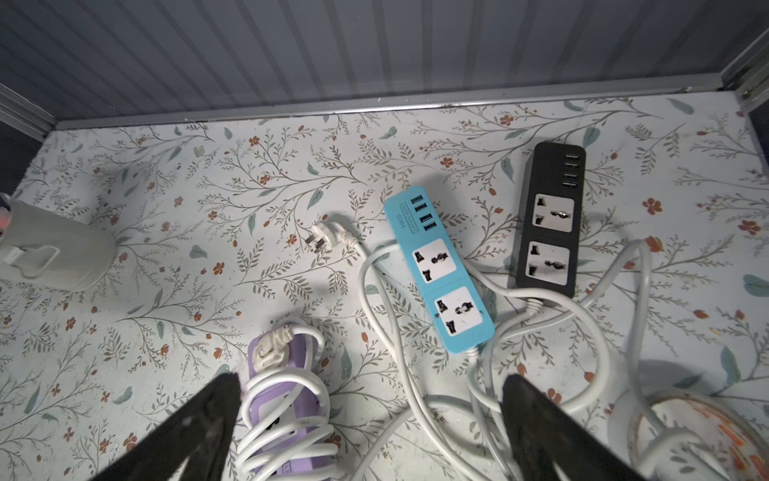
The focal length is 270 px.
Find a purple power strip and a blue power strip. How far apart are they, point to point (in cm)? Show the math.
Purple power strip: at (305, 405), depth ≈ 23.7 cm
Blue power strip: at (449, 293), depth ≈ 25.8 cm
Gap across the image ≈ 15.9 cm
Depth gap = 25.8 - 23.7 = 2.1 cm
Distance = √(gap across the image² + depth gap²) = √(15.9² + 2.1²) = 16.0 cm
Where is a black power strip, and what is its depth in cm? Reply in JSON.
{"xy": [551, 196], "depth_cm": 27.3}
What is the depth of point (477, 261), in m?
0.296
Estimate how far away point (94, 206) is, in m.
0.453
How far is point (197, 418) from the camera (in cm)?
7.2
